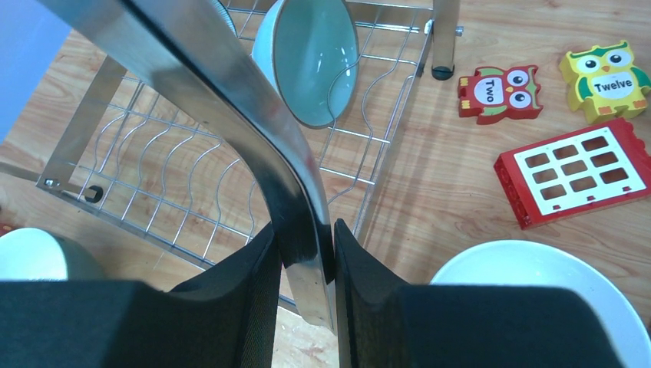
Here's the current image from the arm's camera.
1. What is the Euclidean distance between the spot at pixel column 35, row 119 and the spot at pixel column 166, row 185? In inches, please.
11.9
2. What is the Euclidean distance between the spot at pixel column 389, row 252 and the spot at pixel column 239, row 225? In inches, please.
6.5
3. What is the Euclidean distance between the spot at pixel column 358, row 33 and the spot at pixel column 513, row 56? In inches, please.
6.8
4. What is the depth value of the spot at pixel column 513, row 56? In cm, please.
33.5
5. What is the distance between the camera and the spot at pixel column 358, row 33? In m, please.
0.397
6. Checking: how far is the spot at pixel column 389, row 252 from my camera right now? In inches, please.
12.2
